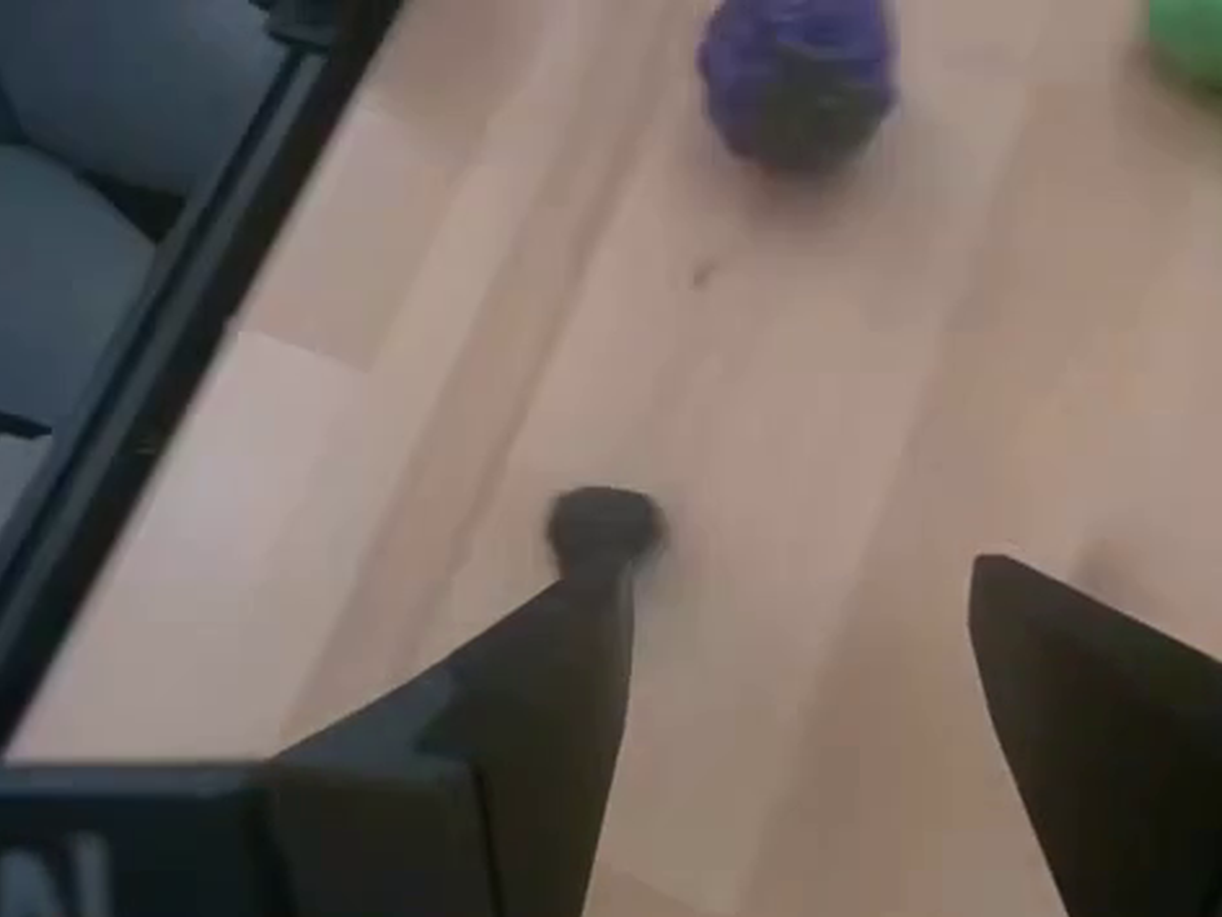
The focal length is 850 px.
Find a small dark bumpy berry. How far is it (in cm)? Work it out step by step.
Pixel: (796, 53)
Endpoints: (708, 86), (894, 86)
Span in the image = 894 - 708 = 186 px
Real span ≈ 4.3 cm
Distance from the camera = focal length · real span / span in the image = 850 · 4.3 / 186 = 19.7 cm
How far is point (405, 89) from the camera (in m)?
0.25
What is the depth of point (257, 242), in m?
0.24
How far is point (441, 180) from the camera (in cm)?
23.8
